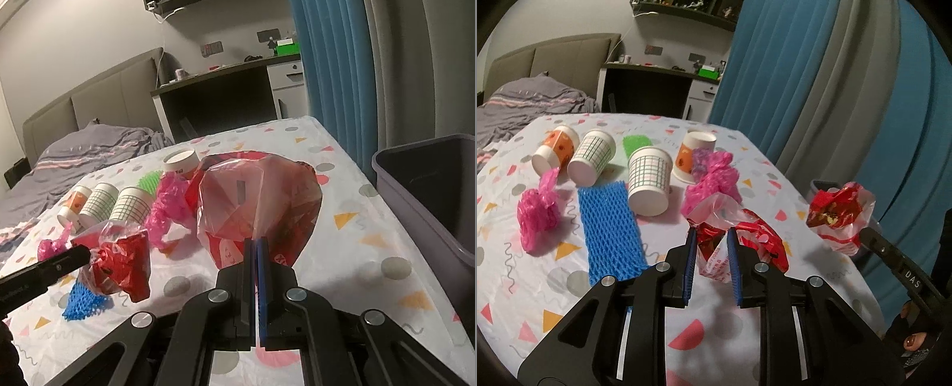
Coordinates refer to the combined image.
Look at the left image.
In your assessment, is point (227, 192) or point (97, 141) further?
point (97, 141)

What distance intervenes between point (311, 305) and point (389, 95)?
0.491 m

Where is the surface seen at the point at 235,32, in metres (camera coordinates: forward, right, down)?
(1.648, -0.038, -1.246)

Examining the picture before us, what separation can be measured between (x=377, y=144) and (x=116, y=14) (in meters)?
2.191

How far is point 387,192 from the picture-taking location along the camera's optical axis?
26.4 cm

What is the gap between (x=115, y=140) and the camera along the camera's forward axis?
5.190ft

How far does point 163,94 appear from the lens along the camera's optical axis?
142.5 centimetres

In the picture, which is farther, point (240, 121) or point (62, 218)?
point (240, 121)

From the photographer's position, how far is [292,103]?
1377 millimetres

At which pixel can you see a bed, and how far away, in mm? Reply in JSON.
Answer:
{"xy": [95, 152], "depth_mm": 1515}

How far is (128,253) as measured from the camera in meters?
0.186

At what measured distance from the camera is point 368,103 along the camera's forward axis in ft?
1.729

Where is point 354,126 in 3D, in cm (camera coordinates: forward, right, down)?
(71.1, 36.8, -21.2)

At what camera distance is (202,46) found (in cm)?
171.0

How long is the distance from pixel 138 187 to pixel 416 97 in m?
0.523

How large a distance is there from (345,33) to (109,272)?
0.712 m

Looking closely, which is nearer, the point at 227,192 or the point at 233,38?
the point at 227,192

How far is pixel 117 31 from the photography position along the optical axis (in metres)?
1.605
